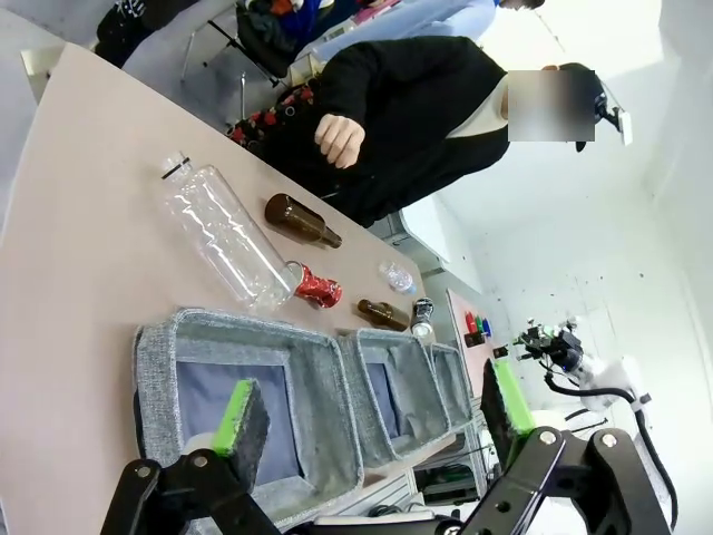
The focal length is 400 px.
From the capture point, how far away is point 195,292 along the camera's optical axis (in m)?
0.469

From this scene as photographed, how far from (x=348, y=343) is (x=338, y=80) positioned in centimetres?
49.8

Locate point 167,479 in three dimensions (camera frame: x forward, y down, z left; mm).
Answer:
(89, 54, 50)

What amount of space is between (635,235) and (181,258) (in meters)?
3.730

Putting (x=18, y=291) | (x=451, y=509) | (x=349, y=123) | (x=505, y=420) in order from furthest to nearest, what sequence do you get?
(x=451, y=509) > (x=349, y=123) > (x=18, y=291) > (x=505, y=420)

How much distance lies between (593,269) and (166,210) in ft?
11.445

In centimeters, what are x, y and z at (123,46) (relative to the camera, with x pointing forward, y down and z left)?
(101.6, -74.2, 76.2)

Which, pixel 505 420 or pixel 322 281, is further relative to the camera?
pixel 322 281

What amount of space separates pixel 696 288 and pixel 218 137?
370.6 centimetres

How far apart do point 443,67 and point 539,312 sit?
2.852 meters

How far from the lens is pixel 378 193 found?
976 mm

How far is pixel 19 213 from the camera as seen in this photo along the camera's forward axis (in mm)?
281

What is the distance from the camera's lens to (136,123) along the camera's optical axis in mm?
445

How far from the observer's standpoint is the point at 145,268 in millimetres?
409

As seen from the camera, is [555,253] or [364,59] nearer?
[364,59]

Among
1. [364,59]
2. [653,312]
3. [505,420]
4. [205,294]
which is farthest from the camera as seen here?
[653,312]

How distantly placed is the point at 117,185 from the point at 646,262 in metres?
3.738

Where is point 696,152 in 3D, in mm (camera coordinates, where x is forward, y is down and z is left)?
(2286, -969, -2719)

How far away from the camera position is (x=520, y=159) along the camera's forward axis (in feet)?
9.909

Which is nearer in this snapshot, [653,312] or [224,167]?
[224,167]

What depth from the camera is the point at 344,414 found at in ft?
1.765

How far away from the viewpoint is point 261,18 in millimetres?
1738

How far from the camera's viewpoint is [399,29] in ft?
4.112
